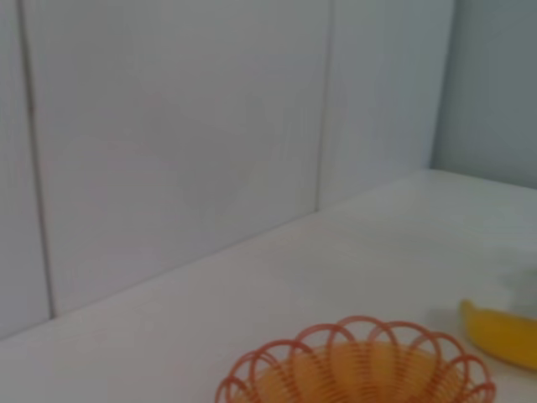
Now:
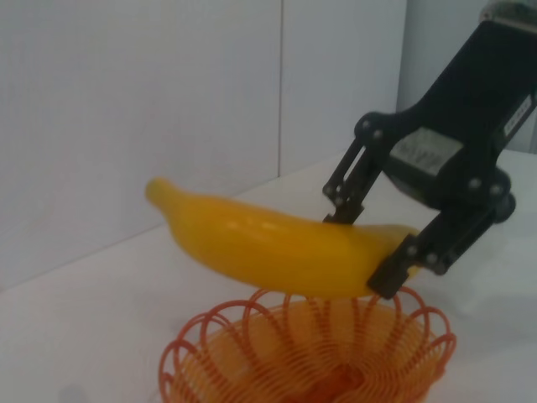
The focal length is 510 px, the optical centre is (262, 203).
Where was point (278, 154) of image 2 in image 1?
[315, 189]
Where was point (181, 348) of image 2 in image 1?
[232, 385]
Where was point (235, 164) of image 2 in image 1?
[274, 200]
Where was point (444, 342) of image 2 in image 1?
[483, 390]
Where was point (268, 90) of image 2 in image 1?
[308, 129]
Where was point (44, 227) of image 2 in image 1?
[100, 258]
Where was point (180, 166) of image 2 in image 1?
[224, 201]
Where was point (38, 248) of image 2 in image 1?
[92, 278]
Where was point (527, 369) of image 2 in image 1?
out of view
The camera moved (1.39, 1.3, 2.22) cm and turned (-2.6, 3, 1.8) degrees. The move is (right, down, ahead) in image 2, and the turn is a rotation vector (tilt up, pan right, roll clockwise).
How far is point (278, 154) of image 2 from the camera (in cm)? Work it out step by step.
In image 1: (315, 189)
Lens distortion: small
Corrected for the turn = (315, 189) rotated by (2.6, -3, -1.8) degrees = (287, 165)
Disparity in y = 165 − 154 = 11 px
Pixels from centre = 165 − 203 = -38 px
Depth = (focal length × move down − pixels from centre × move ahead) ÷ disparity = (510 × 1.3 − (-38) × 2.22) ÷ 11 = (663 − (-84.36)) ÷ 11 = 747.36 ÷ 11 = 67.9 cm
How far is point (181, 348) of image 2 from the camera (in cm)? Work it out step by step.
In image 1: (232, 385)
Lens distortion: small
Corrected for the turn = (232, 385) rotated by (2.6, -3, -1.8) degrees = (211, 361)
Disparity in x = 211 − 181 = 30 px
Pixels from centre = 211 − 262 = -51 px
Depth = (focal length × move right − pixels from centre × move ahead) ÷ disparity = (510 × 1.39 − (-51) × 2.22) ÷ 30 = (708.9 − (-113.22)) ÷ 30 = 822.12 ÷ 30 = 27.4 cm
